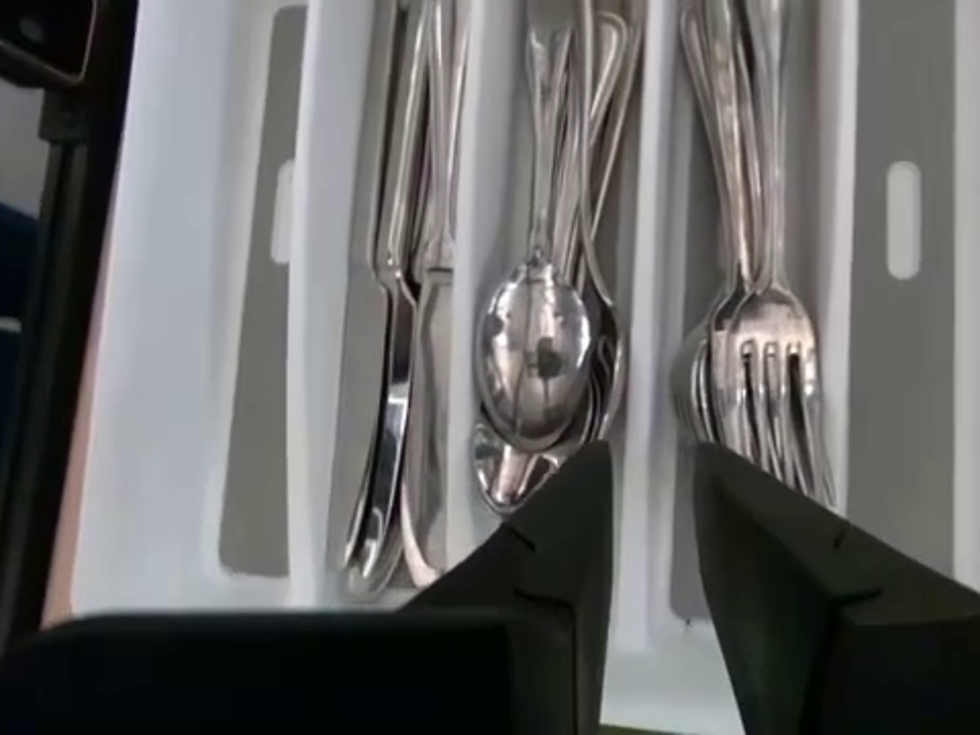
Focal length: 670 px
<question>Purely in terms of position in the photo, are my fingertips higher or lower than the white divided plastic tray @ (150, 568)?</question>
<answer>In the photo, the fingertips appear higher than the white divided plastic tray @ (150, 568).</answer>
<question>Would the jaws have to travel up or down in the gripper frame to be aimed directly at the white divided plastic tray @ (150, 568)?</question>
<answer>Go down.</answer>
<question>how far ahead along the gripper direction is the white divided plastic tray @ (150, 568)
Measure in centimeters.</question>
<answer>Looks like 9.9 centimeters.</answer>
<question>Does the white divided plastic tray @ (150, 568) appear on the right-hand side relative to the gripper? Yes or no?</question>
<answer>No.</answer>
